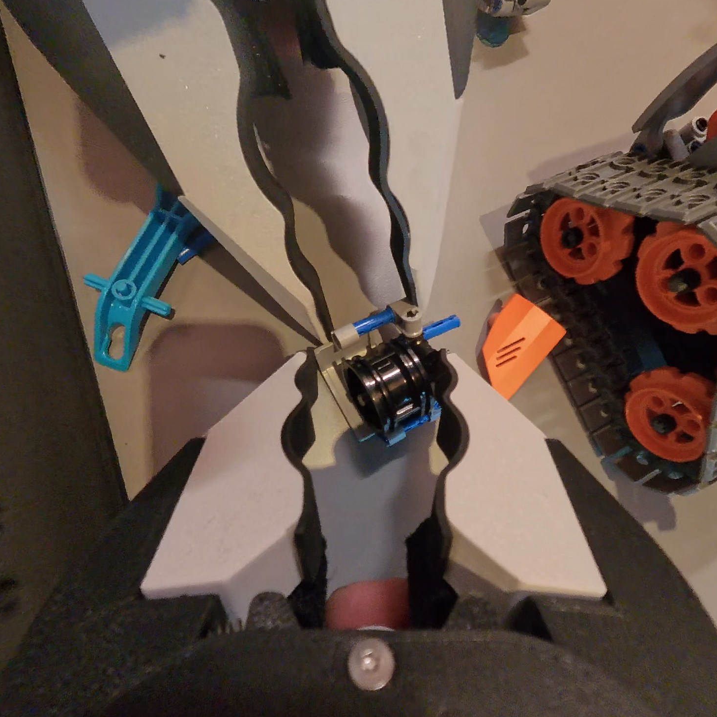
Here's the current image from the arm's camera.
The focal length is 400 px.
> For this image, determine the depth of the small black wheel hub seen at (387,391).
12.8 centimetres
> How far apart are the small black wheel hub seen at (387,391) and the point at (430,308) in real space, point to point?
5.6 centimetres
> What is the direct line distance between the point at (323,18) and the point at (454,91)?
3.3 centimetres
> Which is closer to where the photo was taken from, the point at (678,562) or the point at (483,448)?
the point at (483,448)
